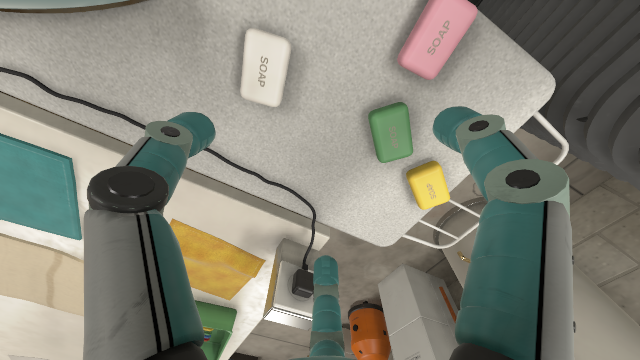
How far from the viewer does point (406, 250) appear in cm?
180.2

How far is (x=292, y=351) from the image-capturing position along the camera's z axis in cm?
283.9

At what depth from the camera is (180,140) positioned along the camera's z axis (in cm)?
9.1

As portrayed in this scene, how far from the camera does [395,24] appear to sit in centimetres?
26.8

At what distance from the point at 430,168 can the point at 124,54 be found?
17.14 inches

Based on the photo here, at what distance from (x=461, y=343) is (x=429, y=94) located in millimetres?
322

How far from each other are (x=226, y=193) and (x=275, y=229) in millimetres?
122

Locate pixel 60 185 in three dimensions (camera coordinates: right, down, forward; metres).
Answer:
(-0.462, 0.010, 0.412)

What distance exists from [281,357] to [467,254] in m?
2.766

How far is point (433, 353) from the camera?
136.3 cm

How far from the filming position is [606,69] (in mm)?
358

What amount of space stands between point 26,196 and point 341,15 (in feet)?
2.068

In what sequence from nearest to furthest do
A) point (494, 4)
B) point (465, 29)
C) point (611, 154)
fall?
point (465, 29), point (611, 154), point (494, 4)

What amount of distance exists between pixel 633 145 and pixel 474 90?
0.805 ft

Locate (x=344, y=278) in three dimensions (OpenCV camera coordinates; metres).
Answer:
(0.213, 0.855, 2.007)

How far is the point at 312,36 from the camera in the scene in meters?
0.274

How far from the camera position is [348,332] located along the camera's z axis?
7.902ft

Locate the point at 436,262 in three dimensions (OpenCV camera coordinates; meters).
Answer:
(0.948, 0.671, 1.881)

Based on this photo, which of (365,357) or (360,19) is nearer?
(360,19)

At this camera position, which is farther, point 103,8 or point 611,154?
point 611,154

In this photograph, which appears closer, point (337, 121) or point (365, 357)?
point (337, 121)

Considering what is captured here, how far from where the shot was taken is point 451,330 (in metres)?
1.583

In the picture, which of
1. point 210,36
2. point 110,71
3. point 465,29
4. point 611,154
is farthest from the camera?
point 611,154
